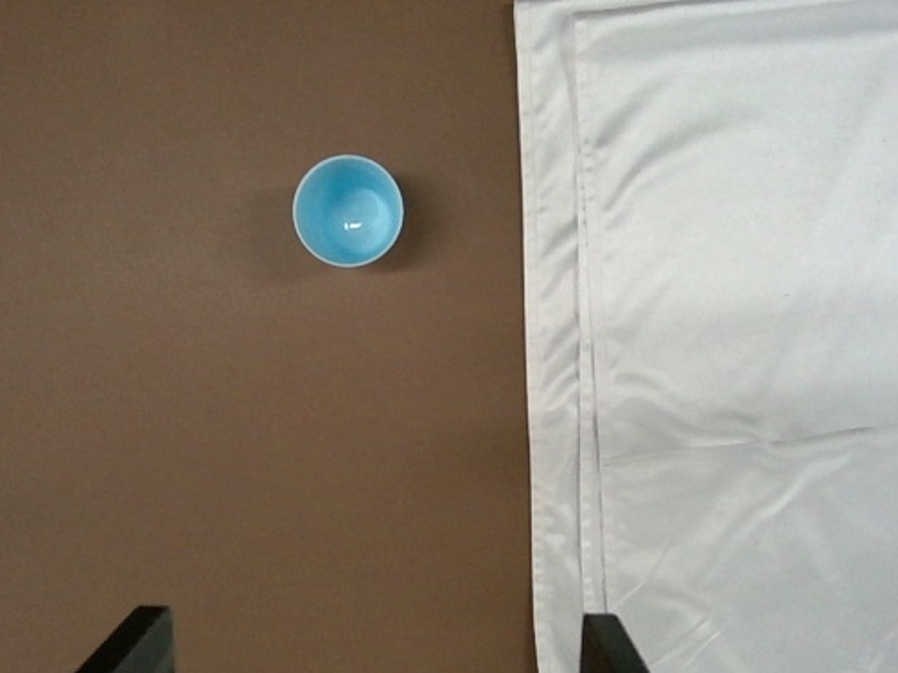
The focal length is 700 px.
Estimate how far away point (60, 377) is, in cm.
58.4
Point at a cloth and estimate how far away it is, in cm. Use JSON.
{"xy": [774, 358], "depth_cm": 57.5}
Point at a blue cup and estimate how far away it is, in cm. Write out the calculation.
Pixel: (347, 210)
Edge pixels: (349, 155), (349, 266)
Apparent span = 266 - 155 = 111 px
Real span ≈ 8.5 cm
Distance = focal length · real span / apparent span = 700 · 8.5 / 111 = 53.6 cm
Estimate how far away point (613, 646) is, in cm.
13.2
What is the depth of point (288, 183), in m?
0.561
